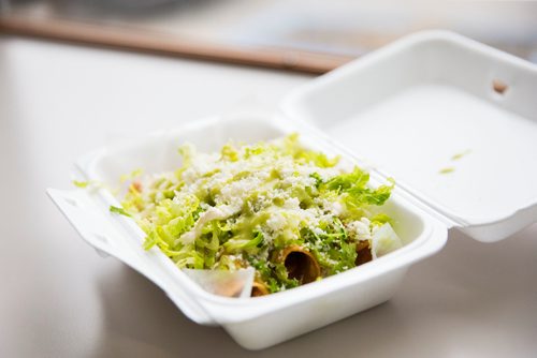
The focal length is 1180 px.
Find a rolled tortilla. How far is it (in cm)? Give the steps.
Pixel: (300, 264)
Opposite edges: (284, 249), (316, 279)
Span in the image = √((316 - 284)² + (279 - 249)²) = 44 px
Physical span ≈ 2.5 cm
Depth = focal length · physical span / span in the image = 1180 · 2.5 / 44 = 67.0 cm
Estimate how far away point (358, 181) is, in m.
0.71
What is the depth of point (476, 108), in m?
0.83
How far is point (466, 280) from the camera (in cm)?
72.1
